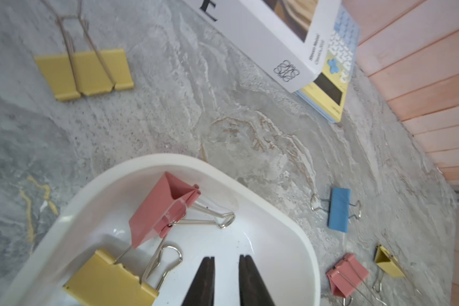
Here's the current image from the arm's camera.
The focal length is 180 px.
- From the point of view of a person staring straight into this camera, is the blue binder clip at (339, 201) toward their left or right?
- left
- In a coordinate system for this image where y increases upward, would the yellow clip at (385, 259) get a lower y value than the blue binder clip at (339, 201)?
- yes
